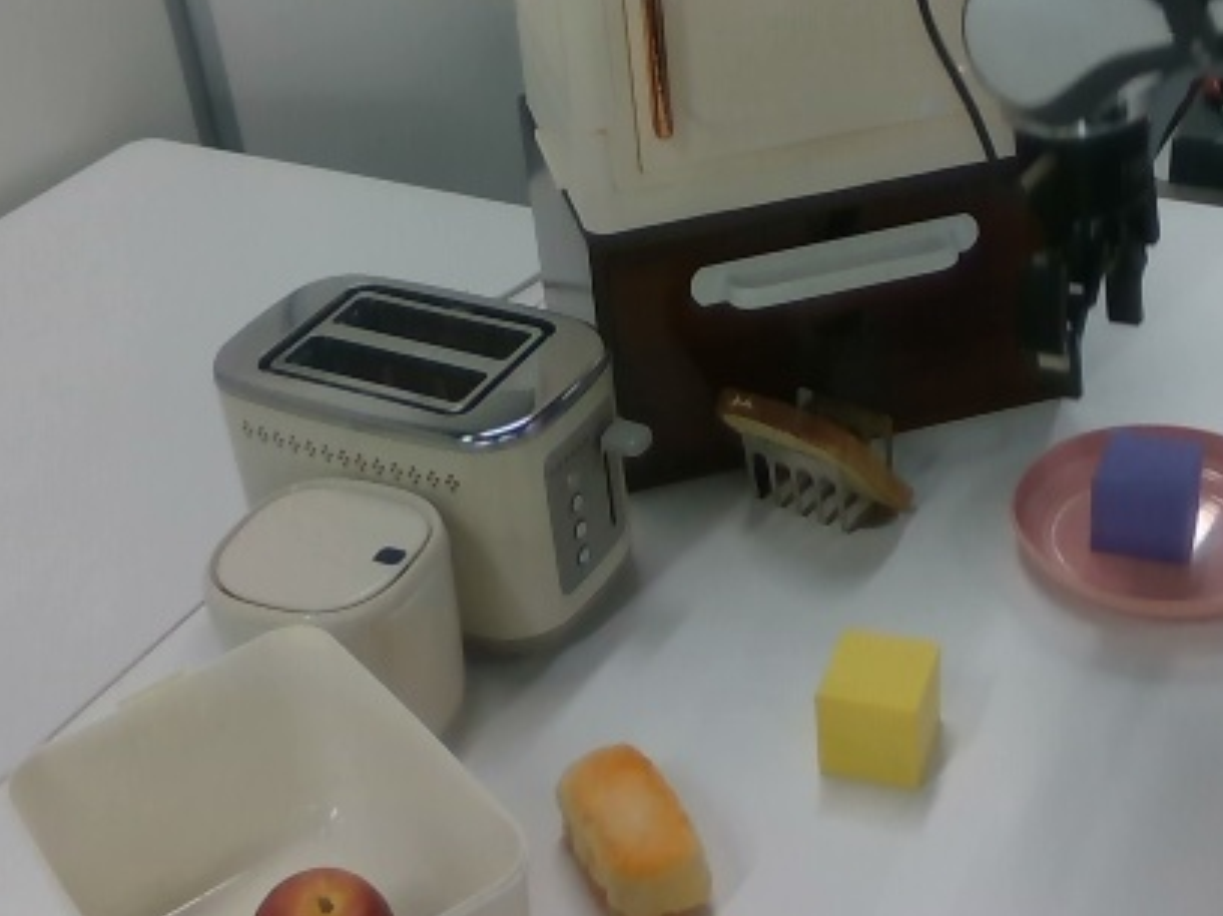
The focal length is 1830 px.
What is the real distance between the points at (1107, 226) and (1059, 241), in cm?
4.4
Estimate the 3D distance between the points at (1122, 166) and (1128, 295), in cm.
14.0
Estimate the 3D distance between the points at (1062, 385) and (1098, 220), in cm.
9.9
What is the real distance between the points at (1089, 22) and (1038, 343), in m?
0.26
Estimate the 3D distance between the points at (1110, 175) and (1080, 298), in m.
0.08
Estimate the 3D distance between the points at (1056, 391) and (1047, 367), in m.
0.02
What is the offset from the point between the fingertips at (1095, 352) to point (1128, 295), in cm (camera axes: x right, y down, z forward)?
2.5, -3.6, 1.8
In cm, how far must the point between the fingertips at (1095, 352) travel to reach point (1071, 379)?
5.2
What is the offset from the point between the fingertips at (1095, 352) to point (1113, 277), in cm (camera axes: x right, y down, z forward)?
1.5, -4.7, 1.7
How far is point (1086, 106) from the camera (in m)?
0.87
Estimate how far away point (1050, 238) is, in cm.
105.6
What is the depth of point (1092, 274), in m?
1.06
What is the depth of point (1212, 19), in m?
0.79
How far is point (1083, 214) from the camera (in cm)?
103.9
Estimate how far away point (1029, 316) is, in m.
1.05
